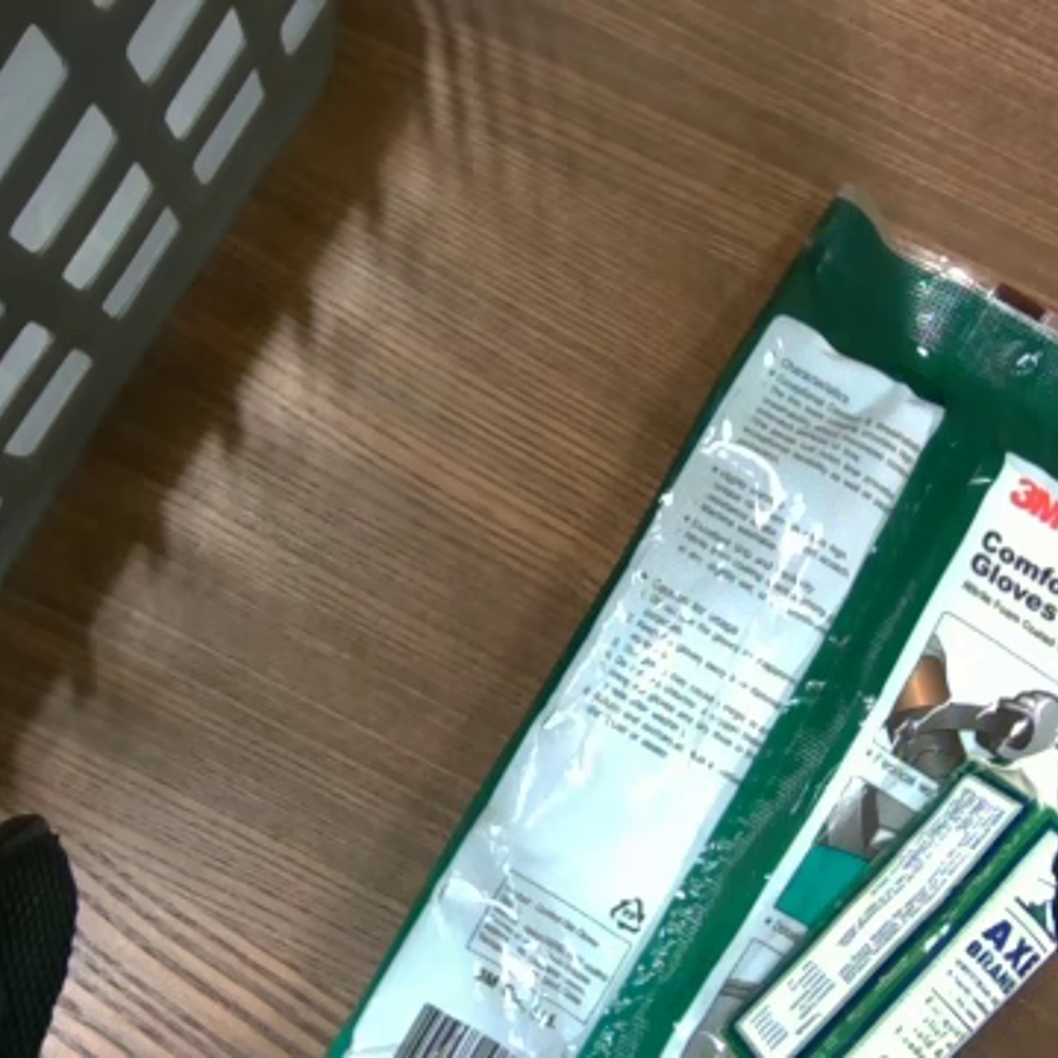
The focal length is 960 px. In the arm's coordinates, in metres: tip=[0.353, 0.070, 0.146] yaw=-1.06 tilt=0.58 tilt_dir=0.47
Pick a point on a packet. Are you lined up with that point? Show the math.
Packet: pixel (642, 824)
Spot straight below the gripper: (549, 738)
Error right in the picture ≈ 0.022 m
Error up in the picture ≈ -0.019 m
Picture right, in the arm's axes = (cos(yaw), sin(yaw)) = (cos(-1.06), sin(-1.06)) = (0.489, -0.872)
Picture up, in the arm's axes = (-sin(yaw), cos(yaw)) = (0.872, 0.489)
Move = error right * picture right + error up * picture up = 0.022 * (0.489, -0.872) + (-0.019) * (0.872, 0.489) = (-0.006, -0.028) m
Goal = tip + move = (0.353, 0.070) + (-0.006, -0.028) = (0.347, 0.042) m
Length of the move = sqrt((-0.006)^2 + (-0.028)^2) = 0.029 m
Lined up (within 0.02 m)? 0.029 >= 0.02, so no
